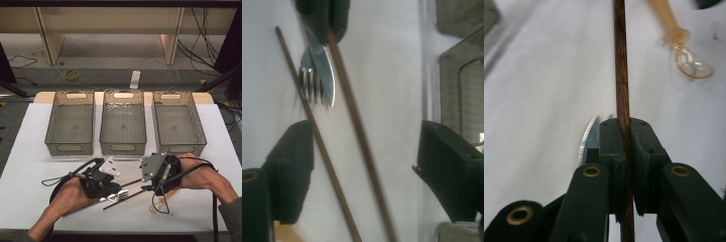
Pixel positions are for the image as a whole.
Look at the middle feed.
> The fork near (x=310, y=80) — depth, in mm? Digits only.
209
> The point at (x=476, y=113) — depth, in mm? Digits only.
215
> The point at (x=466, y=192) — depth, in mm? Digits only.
70
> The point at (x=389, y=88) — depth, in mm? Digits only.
242
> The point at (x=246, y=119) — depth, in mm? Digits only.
182
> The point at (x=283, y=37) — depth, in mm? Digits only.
206
